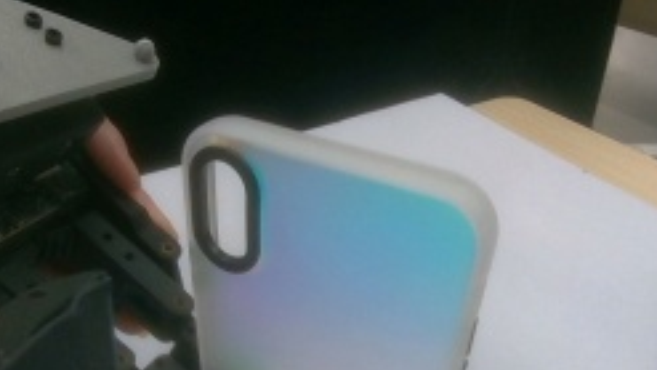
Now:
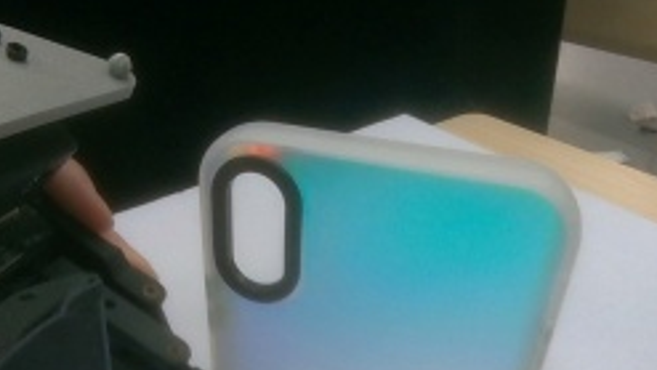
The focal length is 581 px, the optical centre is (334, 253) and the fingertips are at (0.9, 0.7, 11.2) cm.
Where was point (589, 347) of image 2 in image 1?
[591, 334]
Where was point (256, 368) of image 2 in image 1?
[232, 327]
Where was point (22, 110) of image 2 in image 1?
[51, 89]
